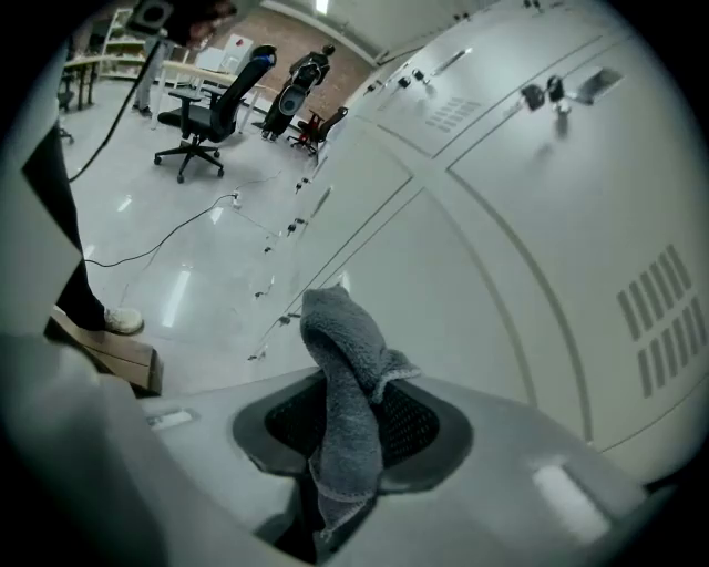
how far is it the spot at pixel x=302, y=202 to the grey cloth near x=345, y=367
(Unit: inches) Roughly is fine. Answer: 26 inches
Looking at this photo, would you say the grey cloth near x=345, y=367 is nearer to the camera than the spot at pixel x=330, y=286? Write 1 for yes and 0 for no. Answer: 1
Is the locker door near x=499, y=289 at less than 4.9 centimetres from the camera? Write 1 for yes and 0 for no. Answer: 0
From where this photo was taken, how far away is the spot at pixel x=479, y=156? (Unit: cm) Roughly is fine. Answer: 11 centimetres
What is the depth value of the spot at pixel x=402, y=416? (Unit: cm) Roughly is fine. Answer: 7 centimetres
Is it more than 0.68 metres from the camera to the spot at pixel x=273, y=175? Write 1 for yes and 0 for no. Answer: 1
